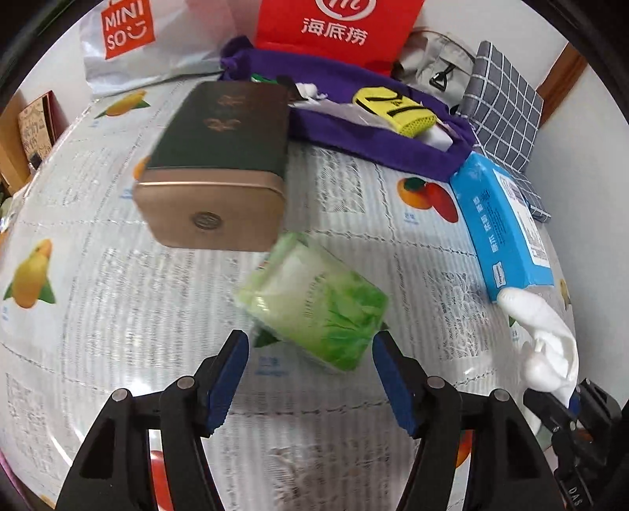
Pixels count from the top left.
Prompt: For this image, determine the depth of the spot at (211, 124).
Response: around 0.110 m

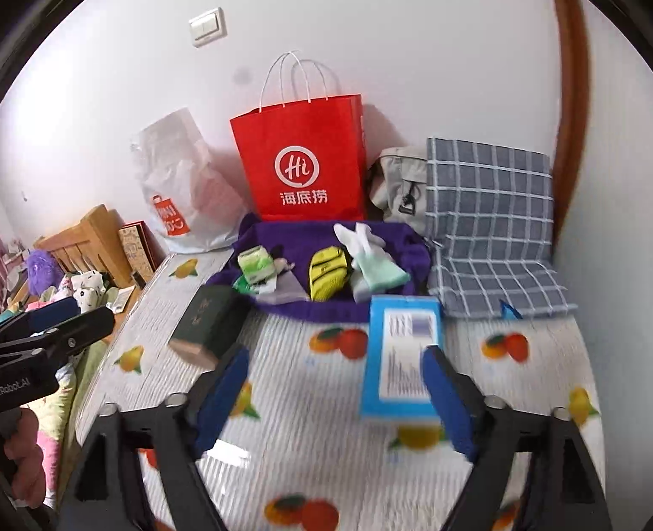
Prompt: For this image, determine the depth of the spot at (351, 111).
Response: around 0.379 m

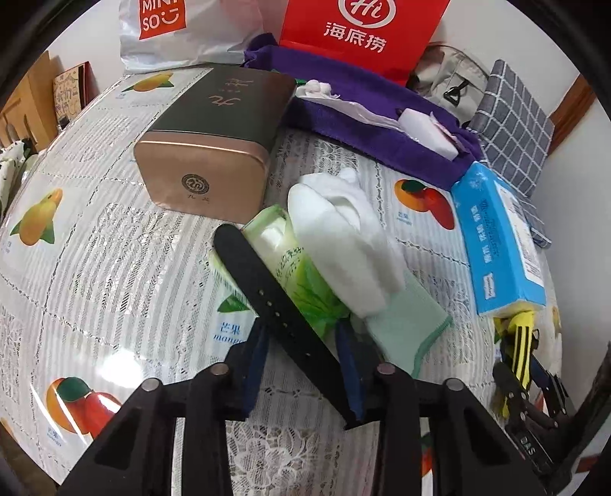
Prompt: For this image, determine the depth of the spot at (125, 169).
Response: around 0.148 m

